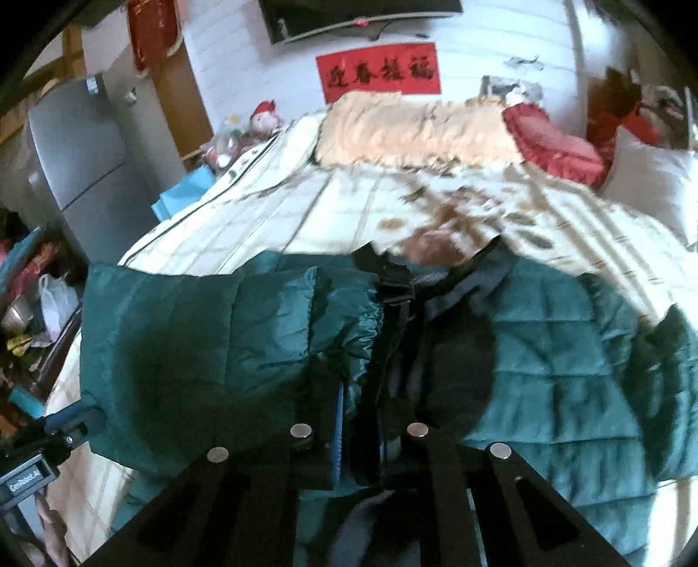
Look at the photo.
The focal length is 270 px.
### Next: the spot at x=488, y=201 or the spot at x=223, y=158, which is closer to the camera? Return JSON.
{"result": "spot at x=488, y=201"}

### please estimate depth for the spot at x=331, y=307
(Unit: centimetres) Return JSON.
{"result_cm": 13.1}

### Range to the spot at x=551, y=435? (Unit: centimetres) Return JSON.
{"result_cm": 12.9}

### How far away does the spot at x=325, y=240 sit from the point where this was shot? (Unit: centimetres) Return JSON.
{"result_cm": 37.5}

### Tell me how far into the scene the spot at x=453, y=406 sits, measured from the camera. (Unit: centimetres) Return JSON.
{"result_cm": 15.9}

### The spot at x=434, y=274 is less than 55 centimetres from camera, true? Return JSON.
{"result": true}

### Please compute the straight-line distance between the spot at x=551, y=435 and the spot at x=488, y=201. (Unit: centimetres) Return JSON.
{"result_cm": 38.3}

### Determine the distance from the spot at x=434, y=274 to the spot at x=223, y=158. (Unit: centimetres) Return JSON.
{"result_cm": 105.9}

